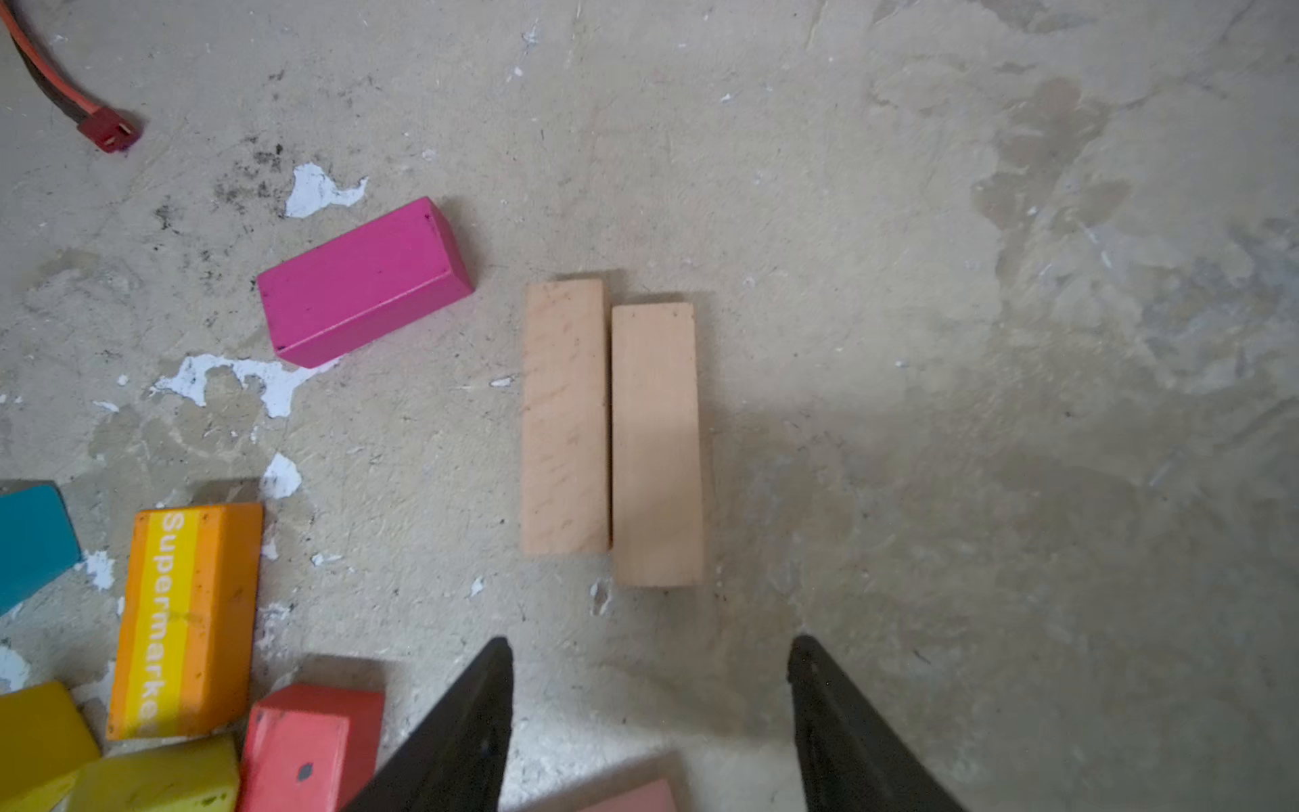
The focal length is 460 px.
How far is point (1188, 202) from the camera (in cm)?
14.6
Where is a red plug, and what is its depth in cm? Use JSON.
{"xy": [105, 128], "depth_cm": 17.0}
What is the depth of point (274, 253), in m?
0.165
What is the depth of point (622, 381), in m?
0.136
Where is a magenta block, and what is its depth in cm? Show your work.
Pixel: (385, 275)
Edges: (269, 329), (455, 241)
Size in pixels = √((455 − 269)² + (329 − 241)²) = 206 px
True size ≈ 6.3 cm
Distance from the camera = focal length × true size / size in pixels = 460 × 6.3 / 206 = 14.1 cm
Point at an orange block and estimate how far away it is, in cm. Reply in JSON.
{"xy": [196, 548], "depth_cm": 13.2}
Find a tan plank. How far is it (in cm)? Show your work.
Pixel: (656, 376)
Edges: (613, 446), (699, 444)
Size in pixels = √((699 − 613)² + (446 − 444)²) = 86 px
True size ≈ 2.5 cm
Distance from the camera = focal length × true size / size in pixels = 460 × 2.5 / 86 = 13.4 cm
